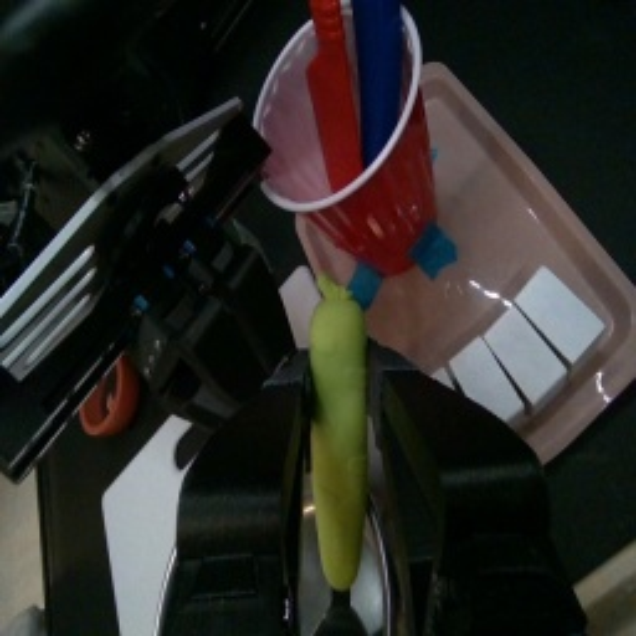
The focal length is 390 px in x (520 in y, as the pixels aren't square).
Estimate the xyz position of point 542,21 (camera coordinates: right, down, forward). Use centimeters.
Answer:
(16.2, -16.2, 28.2)

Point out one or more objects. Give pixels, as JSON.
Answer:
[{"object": "small orange ring", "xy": [113, 398]}]

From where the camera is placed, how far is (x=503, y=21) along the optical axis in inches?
11.75

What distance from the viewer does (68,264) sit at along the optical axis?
0.14 m

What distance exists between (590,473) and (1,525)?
0.59m

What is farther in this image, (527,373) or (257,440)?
(527,373)

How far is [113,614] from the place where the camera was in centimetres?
33.9

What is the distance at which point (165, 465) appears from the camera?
349mm

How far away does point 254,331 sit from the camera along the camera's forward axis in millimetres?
172

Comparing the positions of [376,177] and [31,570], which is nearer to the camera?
[376,177]

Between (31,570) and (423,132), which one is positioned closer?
(423,132)

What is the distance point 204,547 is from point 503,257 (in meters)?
0.24

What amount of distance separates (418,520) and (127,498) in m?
0.34

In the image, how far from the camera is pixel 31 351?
133 millimetres

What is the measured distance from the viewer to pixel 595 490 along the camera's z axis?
20.0cm

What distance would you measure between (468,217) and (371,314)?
0.08 m

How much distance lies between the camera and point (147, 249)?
16.5 centimetres

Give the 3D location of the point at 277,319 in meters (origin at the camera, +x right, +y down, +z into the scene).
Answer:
(-0.020, 0.001, 0.183)
